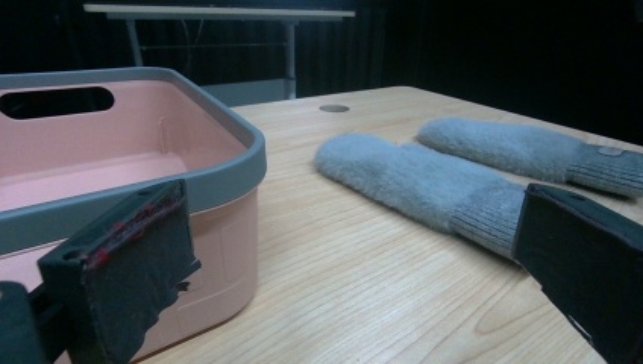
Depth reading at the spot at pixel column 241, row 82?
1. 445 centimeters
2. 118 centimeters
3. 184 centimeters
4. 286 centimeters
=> 3.
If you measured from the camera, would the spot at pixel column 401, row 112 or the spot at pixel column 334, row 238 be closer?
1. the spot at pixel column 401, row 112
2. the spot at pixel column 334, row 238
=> 2.
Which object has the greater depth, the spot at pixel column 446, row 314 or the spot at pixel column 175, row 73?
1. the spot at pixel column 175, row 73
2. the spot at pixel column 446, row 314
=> 1.
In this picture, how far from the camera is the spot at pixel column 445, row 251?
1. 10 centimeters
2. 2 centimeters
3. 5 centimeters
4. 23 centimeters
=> 4.
